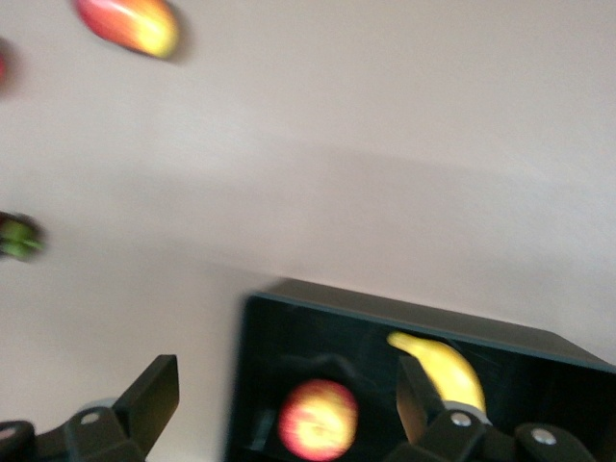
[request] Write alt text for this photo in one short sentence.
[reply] A robot gripper hovers near a black bin with fruit inside, while other items sit on a pale surface.
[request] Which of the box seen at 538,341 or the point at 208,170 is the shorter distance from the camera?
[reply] The box seen at 538,341
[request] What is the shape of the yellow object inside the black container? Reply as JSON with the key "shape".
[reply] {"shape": "curved and elongated"}
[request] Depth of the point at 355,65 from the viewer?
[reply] About 38.6 centimetres
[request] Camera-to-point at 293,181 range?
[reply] About 41.1 centimetres
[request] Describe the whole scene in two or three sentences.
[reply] A dark gripper reaches in from the bottom of the view over a pale, smooth surface. A black open container holds a round red-and-yellow fruit and a yellow banana. More items lie outside it on the left, including a red-and-yellow mango-like fruit and a partly visible dark object with a green top.
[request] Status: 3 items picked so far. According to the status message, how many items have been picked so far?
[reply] The status message says 3 items have been picked so far.
